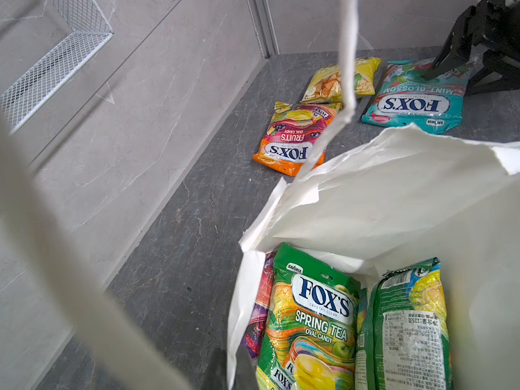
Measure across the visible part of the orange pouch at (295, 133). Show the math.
Actual size: about 13.6 cm
Opposite edges: (279, 171), (308, 104)
Size in pixels = sqrt((308 - 279)^2 + (171 - 104)^2) = 73 px
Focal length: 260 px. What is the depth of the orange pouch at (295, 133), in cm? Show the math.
Distance = focal length * actual size / size in pixels = 260 * 13.6 / 73 = 48.4 cm
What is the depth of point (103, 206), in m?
0.500
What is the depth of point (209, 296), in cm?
41.7
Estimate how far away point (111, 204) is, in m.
0.509
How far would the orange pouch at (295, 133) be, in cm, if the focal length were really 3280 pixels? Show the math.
Distance = focal length * actual size / size in pixels = 3280 * 13.6 / 73 = 611.1 cm
